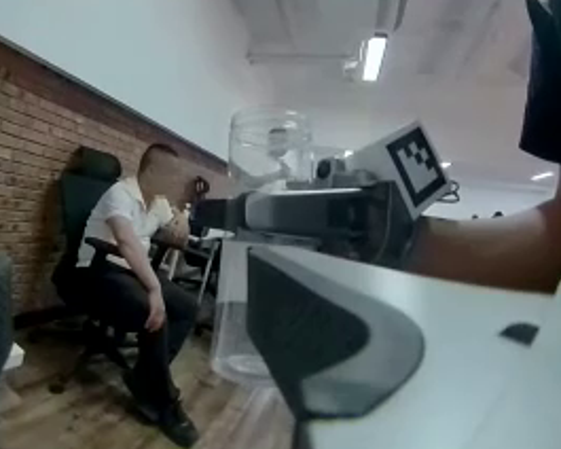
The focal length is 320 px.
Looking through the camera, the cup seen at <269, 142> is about 8.4 inches away.
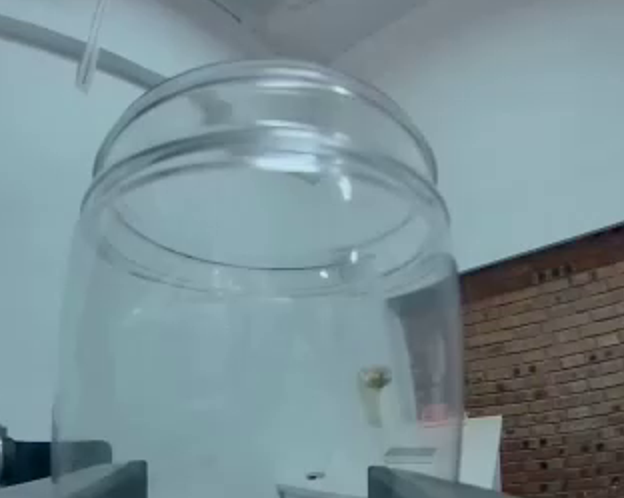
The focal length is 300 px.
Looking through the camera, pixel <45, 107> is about 24.0 inches away.
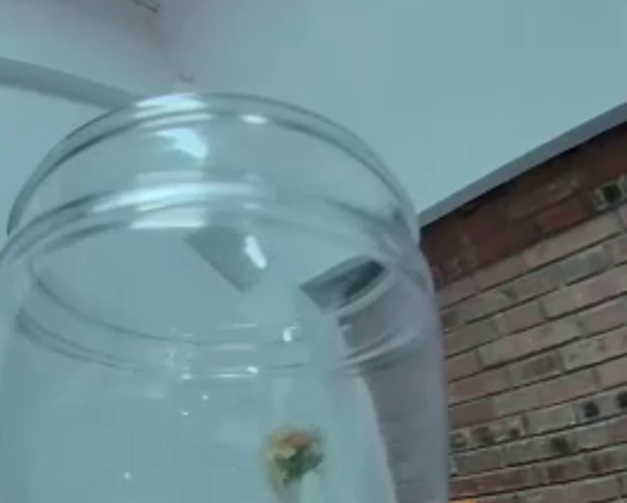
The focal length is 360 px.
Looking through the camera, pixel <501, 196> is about 35.2 inches away.
